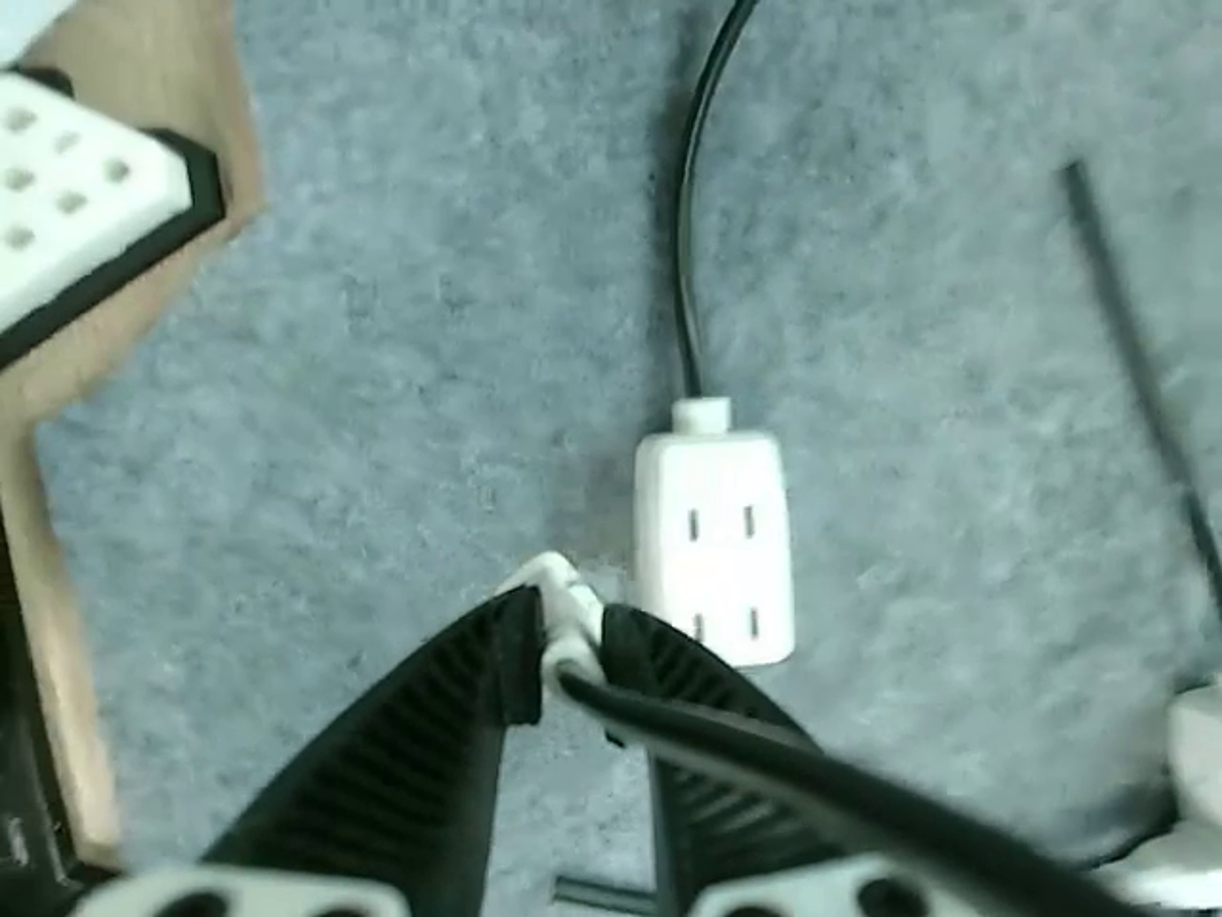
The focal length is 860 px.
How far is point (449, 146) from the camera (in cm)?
17.3
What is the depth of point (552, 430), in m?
0.184
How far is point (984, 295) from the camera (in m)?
0.200
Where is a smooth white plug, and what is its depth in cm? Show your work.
Pixel: (715, 572)
Edge pixels: (636, 536), (787, 528)
Apparent size = √((787 − 636)² + (536 − 528)²) = 151 px
True size ≈ 3.1 cm
Distance = focal length × true size ÷ apparent size = 860 × 3.1 ÷ 151 = 17.7 cm
